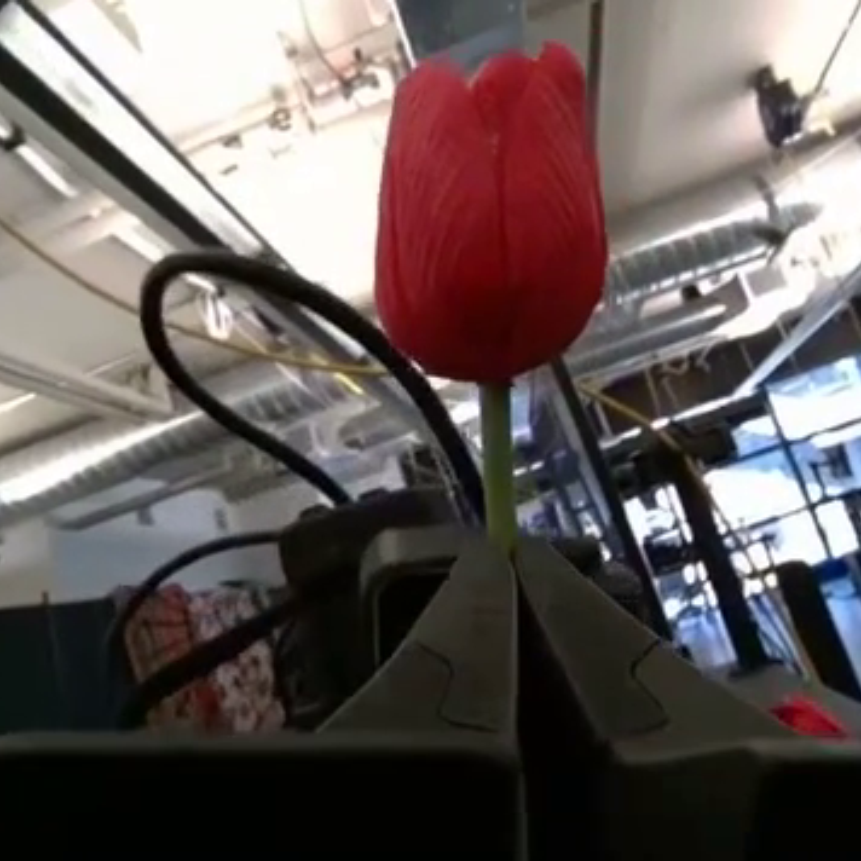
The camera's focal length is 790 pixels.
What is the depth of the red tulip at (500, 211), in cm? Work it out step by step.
True size ≈ 3.1 cm
Endpoints: (378, 211), (603, 211)
Apparent size = 603 − 378 = 225 px
Distance = focal length × true size ÷ apparent size = 790 × 3.1 ÷ 225 = 10.9 cm
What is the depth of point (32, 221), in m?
3.04
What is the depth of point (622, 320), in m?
5.35
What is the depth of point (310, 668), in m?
0.24
